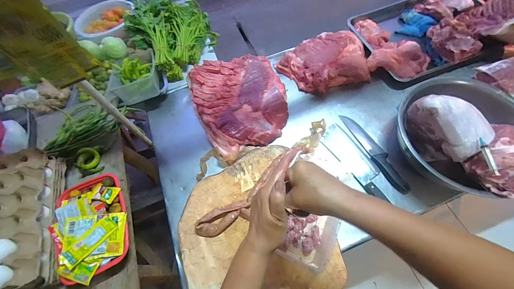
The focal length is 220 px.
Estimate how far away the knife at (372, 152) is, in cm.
73.2
